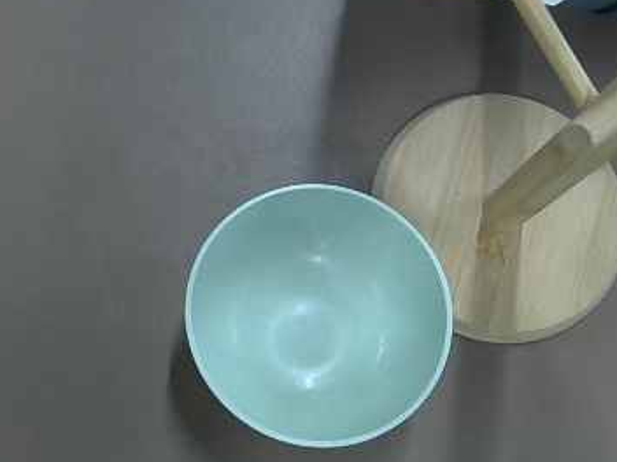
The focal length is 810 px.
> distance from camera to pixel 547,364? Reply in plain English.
474 millimeters or so.
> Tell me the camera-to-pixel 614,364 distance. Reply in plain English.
Maybe 480 millimeters.
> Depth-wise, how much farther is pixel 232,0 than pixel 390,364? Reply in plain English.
It's 83 millimeters farther away.
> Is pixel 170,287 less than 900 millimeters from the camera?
Yes
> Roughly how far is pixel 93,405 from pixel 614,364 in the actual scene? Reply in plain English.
298 millimeters or so.
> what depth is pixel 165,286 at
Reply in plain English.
Somewhere near 457 millimeters.
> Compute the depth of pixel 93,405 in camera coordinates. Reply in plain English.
Looks like 431 millimeters.
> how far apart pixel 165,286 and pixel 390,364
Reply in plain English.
That's roughly 133 millimeters.
